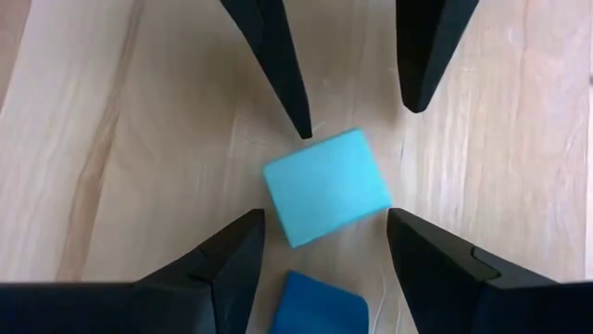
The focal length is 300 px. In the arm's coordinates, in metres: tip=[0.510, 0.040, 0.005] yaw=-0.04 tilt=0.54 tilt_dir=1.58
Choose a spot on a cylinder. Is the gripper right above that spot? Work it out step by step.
Cylinder: at (320, 311)
Going straight down, the gripper lands at: (328, 220)
Offset right in the picture ~ -0.004 m
Offset up in the picture ~ -0.031 m
Picture right, in the arm's axes = (cos(yaw), sin(yaw)) = (cos(-0.04), sin(-0.04)) = (0.999, -0.040)
Picture up, in the arm's axes = (-sin(yaw), cos(yaw)) = (0.040, 0.999)
Move = offset right * picture right + offset up * picture up = -0.004 * (0.999, -0.040) + (-0.031) * (0.040, 0.999) = (-0.005, -0.031) m
New position = tip + move = (0.510, 0.040) + (-0.005, -0.031) = (0.505, 0.009) m
Distance to move = sqrt((-0.005)**2 + (-0.031)**2) = 0.031 m
Lined up (within 0.02 m)? 0.031 >= 0.02, so no
